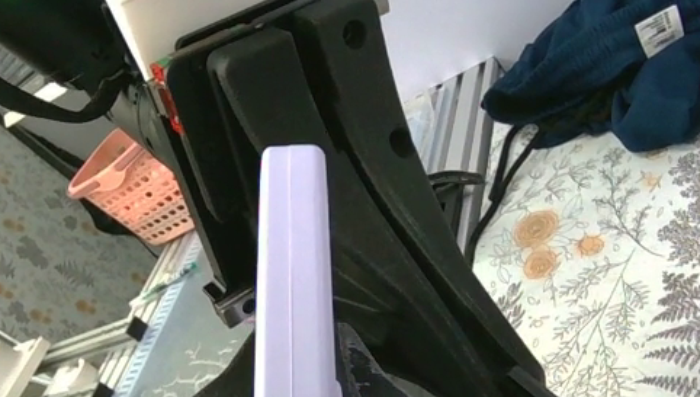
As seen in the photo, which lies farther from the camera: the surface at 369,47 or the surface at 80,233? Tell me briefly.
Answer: The farther one is the surface at 80,233.
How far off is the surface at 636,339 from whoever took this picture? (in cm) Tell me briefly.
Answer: About 40.3 cm from the camera.
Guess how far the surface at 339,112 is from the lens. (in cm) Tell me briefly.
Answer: 17.4 cm, roughly.
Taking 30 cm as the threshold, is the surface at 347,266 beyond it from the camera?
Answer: no
